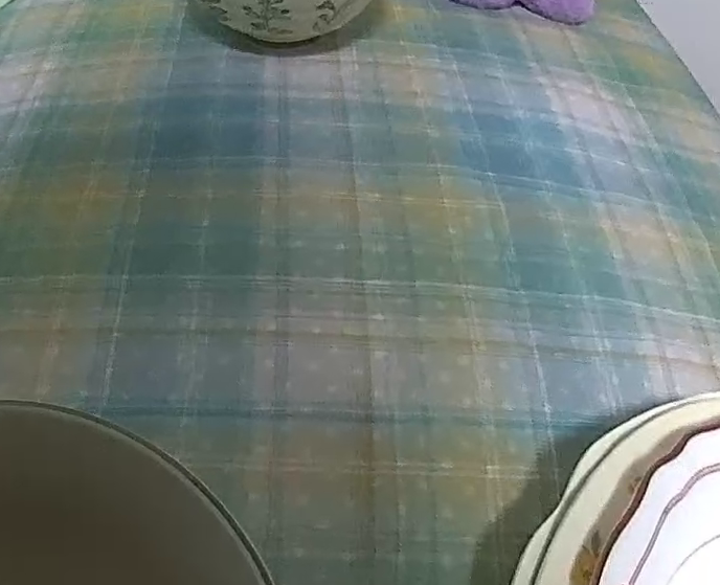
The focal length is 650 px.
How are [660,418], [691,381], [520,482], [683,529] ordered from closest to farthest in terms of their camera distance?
1. [683,529]
2. [660,418]
3. [520,482]
4. [691,381]

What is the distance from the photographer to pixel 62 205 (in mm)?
273

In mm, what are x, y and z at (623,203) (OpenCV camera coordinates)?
(140, -53, 322)

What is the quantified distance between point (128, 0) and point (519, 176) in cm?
28.7

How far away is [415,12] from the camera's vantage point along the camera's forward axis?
419 mm

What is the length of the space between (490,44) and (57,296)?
1.031ft

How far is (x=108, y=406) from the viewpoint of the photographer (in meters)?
0.21

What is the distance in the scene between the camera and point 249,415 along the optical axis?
21.9 cm

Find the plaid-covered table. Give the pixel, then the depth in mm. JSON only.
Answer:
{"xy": [221, 240], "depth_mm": 268}

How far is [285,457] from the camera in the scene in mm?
212

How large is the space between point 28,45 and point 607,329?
37.2 centimetres

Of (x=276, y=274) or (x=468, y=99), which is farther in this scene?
(x=468, y=99)

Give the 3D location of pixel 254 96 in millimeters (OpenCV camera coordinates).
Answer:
(-51, -107, 334)

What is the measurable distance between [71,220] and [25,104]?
0.11m

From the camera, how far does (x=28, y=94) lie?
0.33 meters

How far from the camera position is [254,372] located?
0.756 ft

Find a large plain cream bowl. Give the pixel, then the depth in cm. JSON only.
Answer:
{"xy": [12, 533], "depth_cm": 11.5}

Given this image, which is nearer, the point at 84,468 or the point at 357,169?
the point at 84,468

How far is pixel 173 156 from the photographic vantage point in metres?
0.30
